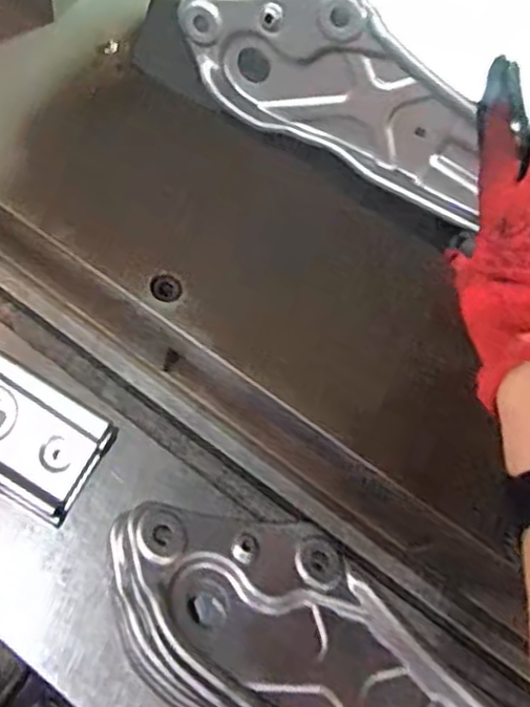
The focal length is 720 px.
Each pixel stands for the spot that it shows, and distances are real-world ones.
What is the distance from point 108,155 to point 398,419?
0.876 ft

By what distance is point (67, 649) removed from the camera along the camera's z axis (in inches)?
20.51

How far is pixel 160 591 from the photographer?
439 mm

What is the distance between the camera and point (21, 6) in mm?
516

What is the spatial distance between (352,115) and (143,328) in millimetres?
218

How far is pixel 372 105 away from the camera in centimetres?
43.9

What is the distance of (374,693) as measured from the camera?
46.0cm

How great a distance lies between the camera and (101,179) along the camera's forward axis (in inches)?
19.57

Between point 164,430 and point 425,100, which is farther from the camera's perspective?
point 164,430

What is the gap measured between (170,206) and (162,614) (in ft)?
0.880

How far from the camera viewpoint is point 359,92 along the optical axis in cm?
43.8

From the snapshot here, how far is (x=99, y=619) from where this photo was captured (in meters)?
0.525

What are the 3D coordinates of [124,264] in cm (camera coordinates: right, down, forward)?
(-10.3, -6.6, 51.3)

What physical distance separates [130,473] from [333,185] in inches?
10.31

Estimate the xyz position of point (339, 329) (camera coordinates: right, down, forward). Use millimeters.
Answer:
(50, -20, 519)

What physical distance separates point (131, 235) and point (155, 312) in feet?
0.264

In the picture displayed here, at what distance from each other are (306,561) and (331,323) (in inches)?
6.08

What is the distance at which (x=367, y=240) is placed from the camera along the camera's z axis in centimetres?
51.7

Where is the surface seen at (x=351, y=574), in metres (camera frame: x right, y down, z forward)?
(0.049, 0.130, 0.485)

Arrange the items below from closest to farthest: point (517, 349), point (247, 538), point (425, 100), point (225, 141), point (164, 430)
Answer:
1. point (517, 349)
2. point (425, 100)
3. point (247, 538)
4. point (225, 141)
5. point (164, 430)

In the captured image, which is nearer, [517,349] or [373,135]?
[517,349]

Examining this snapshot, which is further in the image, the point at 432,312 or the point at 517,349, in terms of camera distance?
the point at 432,312

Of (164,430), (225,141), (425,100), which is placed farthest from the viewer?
(164,430)
